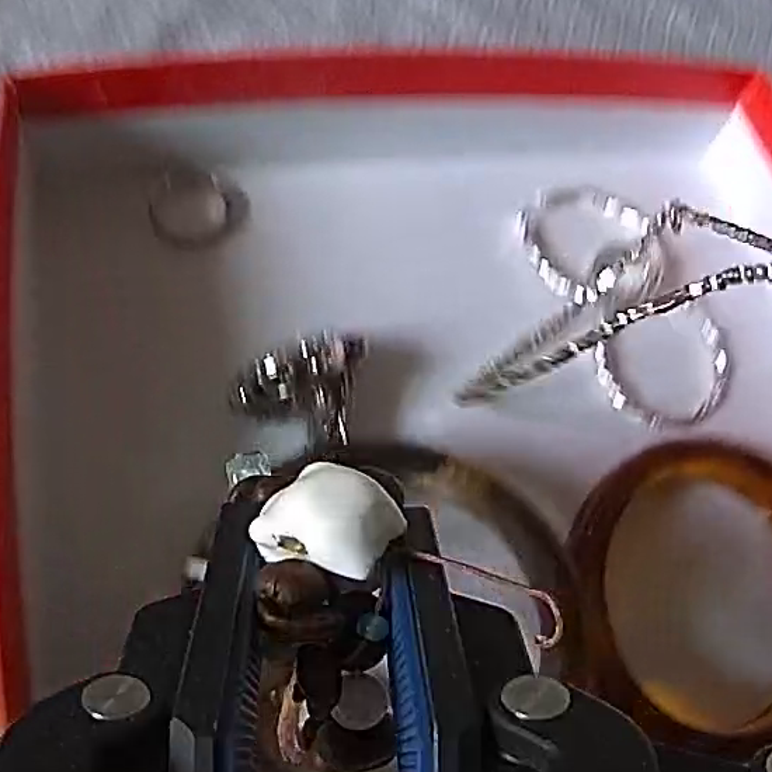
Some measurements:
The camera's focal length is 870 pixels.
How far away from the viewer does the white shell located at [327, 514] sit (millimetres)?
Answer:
99 millimetres or so.
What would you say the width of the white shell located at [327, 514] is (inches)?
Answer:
roughly 0.7 inches
